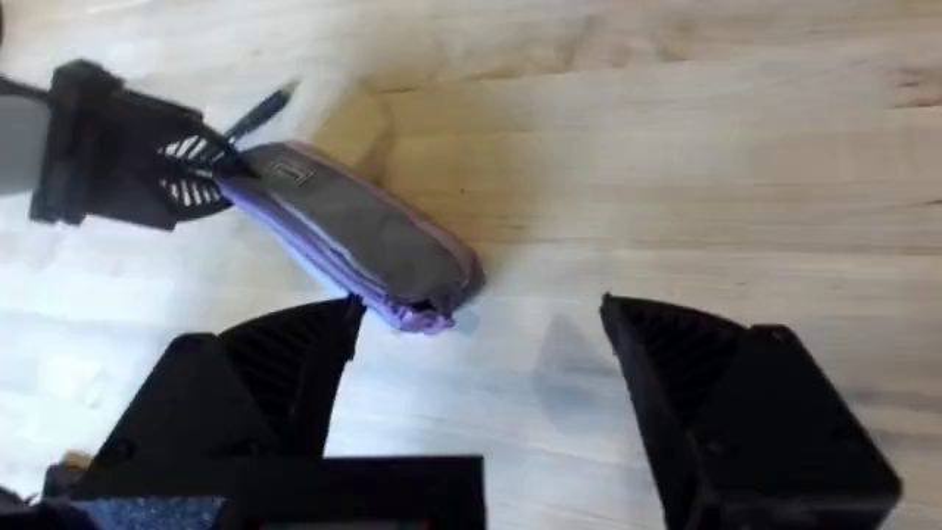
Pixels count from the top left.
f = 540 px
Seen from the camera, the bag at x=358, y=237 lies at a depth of 36.4 cm.
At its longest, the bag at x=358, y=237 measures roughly 18.4 cm.
